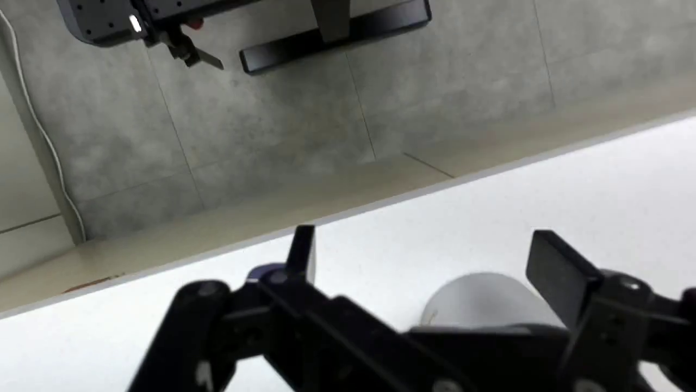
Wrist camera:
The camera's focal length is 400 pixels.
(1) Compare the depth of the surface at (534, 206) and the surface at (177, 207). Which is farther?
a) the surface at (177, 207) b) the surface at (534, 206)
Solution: a
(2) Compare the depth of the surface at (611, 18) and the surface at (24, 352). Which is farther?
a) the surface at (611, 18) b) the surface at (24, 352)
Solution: a
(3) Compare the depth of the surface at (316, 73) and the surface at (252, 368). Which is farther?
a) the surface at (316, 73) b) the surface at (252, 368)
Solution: a
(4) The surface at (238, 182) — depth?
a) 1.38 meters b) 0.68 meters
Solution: a
